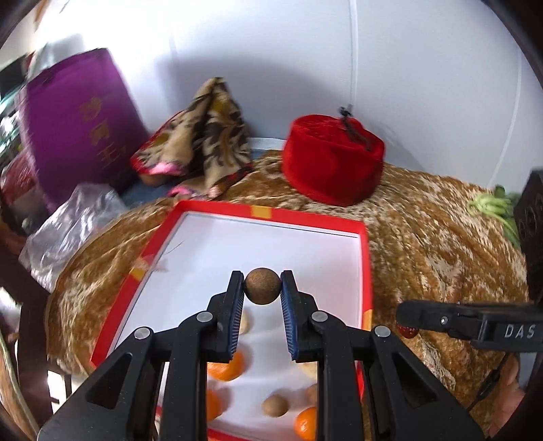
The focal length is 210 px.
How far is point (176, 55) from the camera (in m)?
0.335
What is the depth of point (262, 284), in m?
0.104
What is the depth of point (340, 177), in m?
0.264
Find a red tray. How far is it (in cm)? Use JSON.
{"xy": [365, 271], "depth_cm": 20.3}
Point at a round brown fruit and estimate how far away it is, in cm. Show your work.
Location: (263, 285)
Endpoints: (244, 286), (281, 286)
Size in the image = 281 - 244 = 37 px
Real size: about 1.9 cm
Distance = focal length * real size / size in the image = 210 * 1.9 / 37 = 10.8 cm
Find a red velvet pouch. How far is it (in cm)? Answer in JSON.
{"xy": [334, 159], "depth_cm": 25.6}
